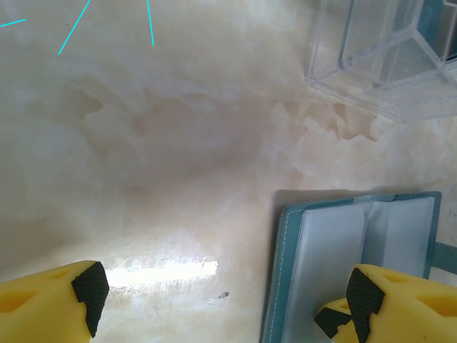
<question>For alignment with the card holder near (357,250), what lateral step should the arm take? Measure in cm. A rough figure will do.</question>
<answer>8 right</answer>
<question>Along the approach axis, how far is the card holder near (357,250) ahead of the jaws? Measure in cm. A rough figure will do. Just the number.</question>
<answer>7</answer>
